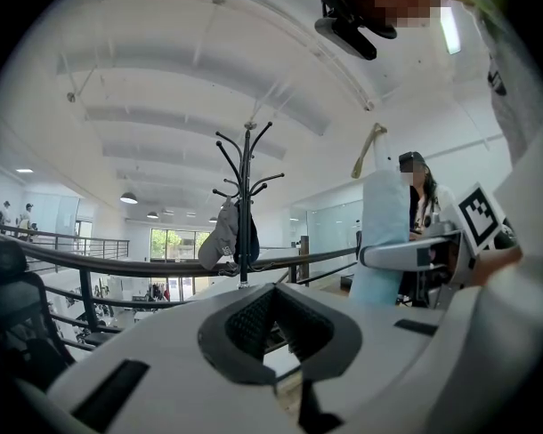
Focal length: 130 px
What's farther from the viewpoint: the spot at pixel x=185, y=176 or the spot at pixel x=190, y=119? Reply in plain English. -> Of the spot at pixel x=185, y=176 and the spot at pixel x=190, y=119, the one sitting further away is the spot at pixel x=185, y=176.
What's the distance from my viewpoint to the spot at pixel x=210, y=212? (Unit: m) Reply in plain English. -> The distance between the lens and the spot at pixel x=210, y=212 is 6.2 m.
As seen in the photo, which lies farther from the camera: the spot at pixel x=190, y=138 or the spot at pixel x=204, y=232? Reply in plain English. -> Looking at the spot at pixel x=190, y=138 and the spot at pixel x=204, y=232, the one further back is the spot at pixel x=204, y=232.
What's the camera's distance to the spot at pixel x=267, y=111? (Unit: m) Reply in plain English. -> Seen from the camera, the spot at pixel x=267, y=111 lies at a depth of 2.3 m.
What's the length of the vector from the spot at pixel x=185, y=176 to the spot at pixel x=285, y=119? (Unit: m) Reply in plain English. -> The spot at pixel x=285, y=119 lies at a distance from the spot at pixel x=185, y=176 of about 3.8 m.
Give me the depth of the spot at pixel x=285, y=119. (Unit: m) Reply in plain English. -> The photo places the spot at pixel x=285, y=119 at a depth of 2.4 m.
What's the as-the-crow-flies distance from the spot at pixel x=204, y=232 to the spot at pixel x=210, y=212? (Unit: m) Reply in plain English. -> The vector from the spot at pixel x=204, y=232 to the spot at pixel x=210, y=212 has a length of 1.1 m.
